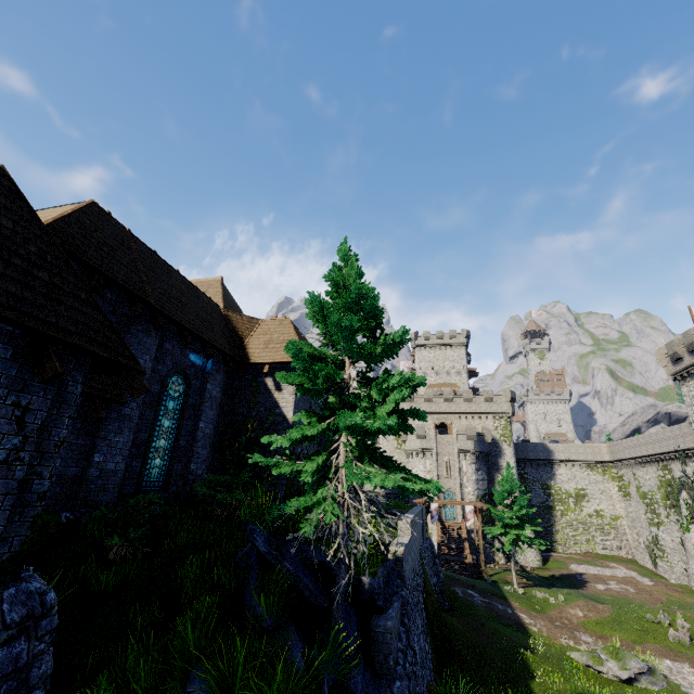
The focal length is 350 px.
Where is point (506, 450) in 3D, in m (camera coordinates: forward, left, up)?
(50.75, -23.39, -15.15)

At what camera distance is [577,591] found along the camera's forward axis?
108 ft

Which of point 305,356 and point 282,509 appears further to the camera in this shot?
point 305,356

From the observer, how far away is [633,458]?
47062mm

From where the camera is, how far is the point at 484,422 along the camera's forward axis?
52.9 metres

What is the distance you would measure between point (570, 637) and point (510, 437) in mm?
29605

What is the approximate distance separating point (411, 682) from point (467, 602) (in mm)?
21416

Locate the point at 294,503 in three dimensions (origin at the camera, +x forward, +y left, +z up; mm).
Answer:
(7453, 1130, -3366)

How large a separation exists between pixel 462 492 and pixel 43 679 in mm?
49316

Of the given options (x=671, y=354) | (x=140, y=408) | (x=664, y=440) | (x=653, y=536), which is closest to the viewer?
(x=140, y=408)

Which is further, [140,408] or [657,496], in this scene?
[657,496]

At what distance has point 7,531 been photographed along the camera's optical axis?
15.5 ft

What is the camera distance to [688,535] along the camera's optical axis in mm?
36719

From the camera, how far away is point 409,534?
544 inches

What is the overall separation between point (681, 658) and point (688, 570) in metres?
21.8

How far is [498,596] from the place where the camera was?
93.1 ft

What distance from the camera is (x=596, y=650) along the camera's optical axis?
69.8ft

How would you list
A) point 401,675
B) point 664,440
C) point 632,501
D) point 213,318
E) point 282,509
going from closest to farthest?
point 282,509, point 401,675, point 213,318, point 664,440, point 632,501

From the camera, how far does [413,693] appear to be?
8211 millimetres

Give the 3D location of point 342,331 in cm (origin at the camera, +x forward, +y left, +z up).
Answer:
(861, 12, 39)

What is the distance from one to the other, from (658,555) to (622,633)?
27.5 metres

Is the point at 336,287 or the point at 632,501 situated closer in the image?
the point at 336,287

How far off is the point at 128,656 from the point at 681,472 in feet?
172
